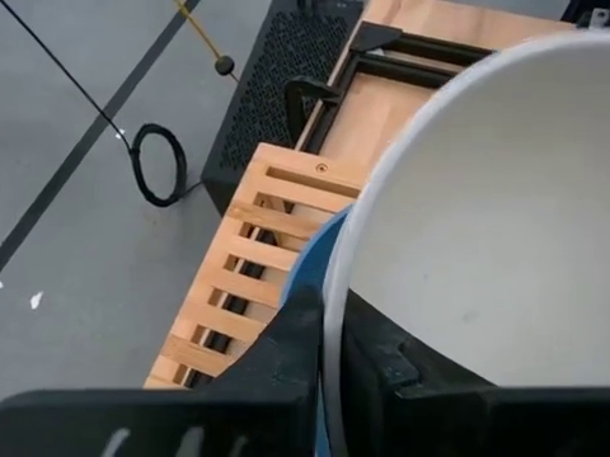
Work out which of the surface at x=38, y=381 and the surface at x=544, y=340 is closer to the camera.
surface at x=544, y=340

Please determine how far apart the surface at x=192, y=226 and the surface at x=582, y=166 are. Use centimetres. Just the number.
138

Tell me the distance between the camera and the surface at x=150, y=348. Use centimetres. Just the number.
125

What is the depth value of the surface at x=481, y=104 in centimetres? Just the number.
12

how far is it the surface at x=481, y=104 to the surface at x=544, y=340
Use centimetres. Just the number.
9

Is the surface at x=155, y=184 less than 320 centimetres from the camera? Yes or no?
yes

